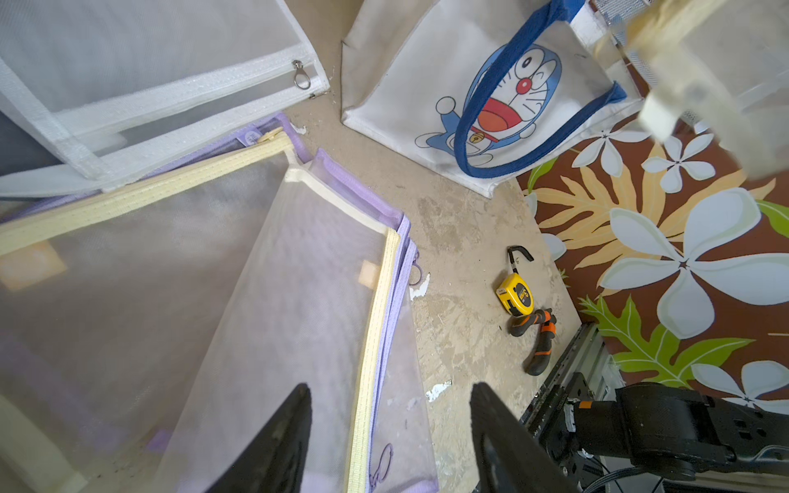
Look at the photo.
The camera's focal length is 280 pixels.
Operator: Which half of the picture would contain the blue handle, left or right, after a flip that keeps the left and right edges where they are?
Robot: right
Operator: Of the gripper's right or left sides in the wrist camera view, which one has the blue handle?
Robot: right
